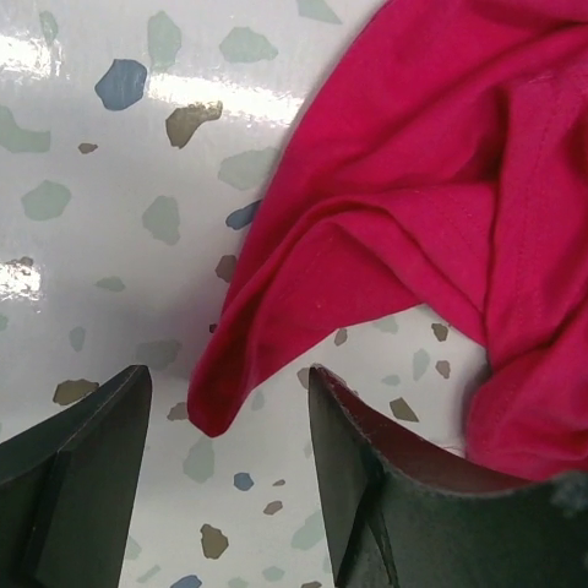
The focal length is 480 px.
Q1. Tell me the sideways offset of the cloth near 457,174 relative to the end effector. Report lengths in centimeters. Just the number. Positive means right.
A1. 7.8

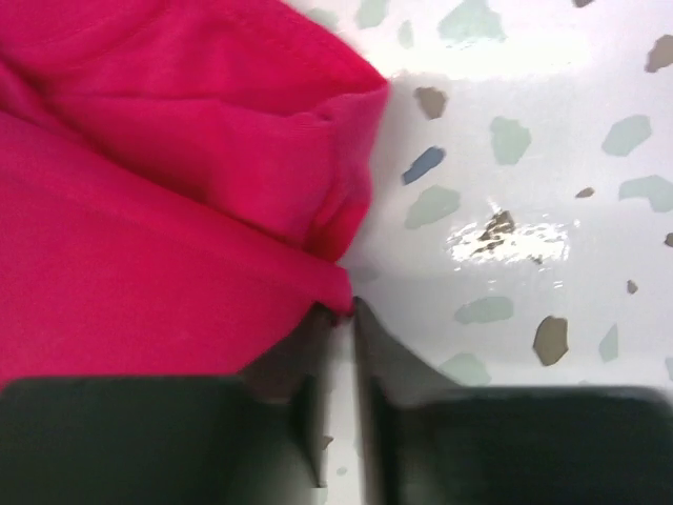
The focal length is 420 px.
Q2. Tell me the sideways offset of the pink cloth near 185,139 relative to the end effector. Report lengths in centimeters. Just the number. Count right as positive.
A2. -4.9

